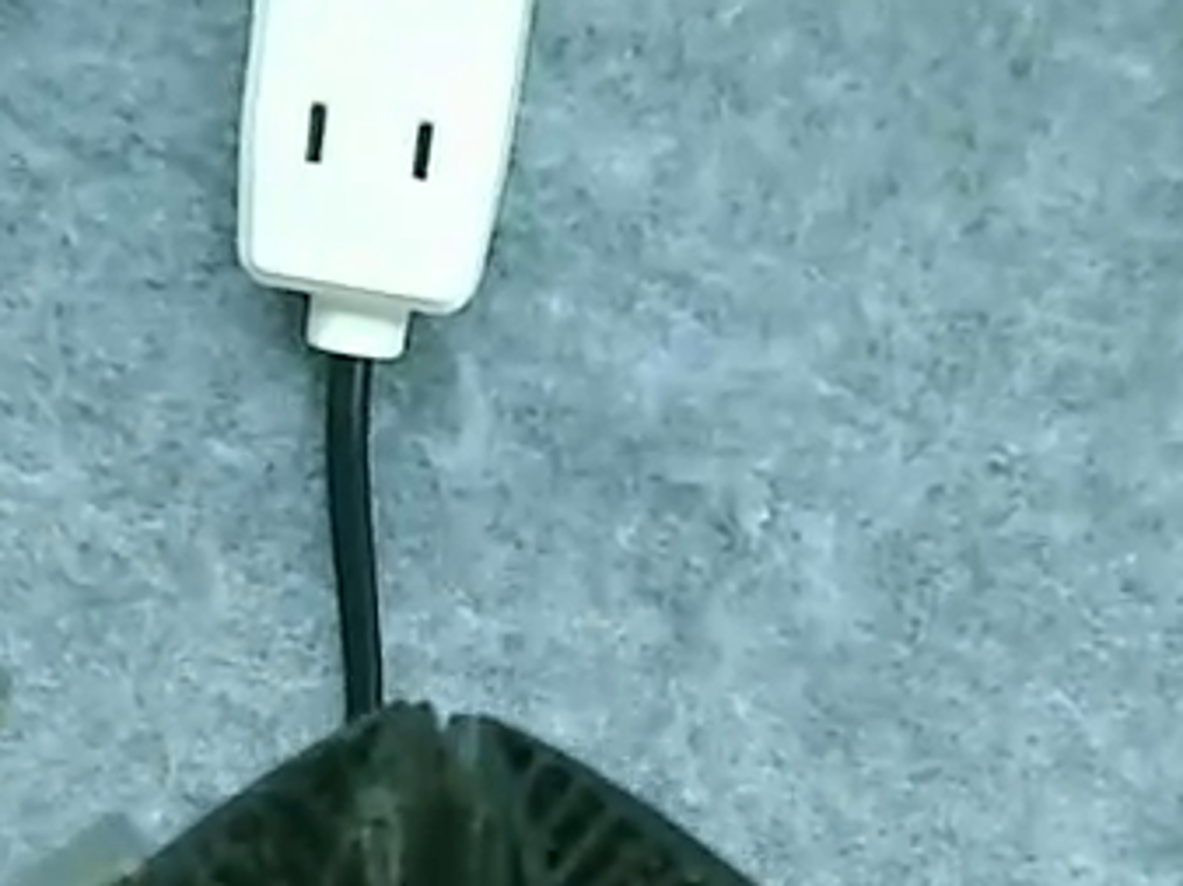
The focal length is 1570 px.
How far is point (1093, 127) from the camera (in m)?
0.196
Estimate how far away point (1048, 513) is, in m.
0.201
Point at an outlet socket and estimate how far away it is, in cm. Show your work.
Location: (397, 75)
Endpoints: (245, 83), (516, 120)
Apparent size = √((516 − 245)² + (120 − 83)²) = 274 px
Real size ≈ 3.1 cm
Distance = focal length × real size ÷ apparent size = 1570 × 3.1 ÷ 274 = 17.8 cm
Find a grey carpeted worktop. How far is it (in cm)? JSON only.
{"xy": [1079, 253], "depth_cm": 19.8}
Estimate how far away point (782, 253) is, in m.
0.199
